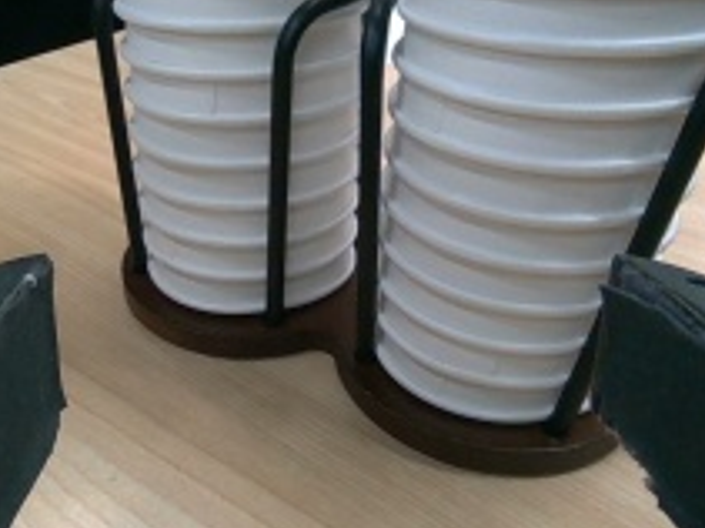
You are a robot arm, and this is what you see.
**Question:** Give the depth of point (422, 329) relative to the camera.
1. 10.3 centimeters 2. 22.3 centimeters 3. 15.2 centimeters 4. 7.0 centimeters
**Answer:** 2

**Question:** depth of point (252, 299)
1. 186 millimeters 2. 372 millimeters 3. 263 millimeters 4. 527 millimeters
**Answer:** 3

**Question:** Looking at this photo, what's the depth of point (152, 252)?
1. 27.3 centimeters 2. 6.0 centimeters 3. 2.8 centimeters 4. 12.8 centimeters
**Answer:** 1

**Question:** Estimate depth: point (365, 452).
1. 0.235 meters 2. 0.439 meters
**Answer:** 1

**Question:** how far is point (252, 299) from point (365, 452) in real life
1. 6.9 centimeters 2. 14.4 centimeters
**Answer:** 1

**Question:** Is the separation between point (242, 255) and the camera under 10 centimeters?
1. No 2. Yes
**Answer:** 1

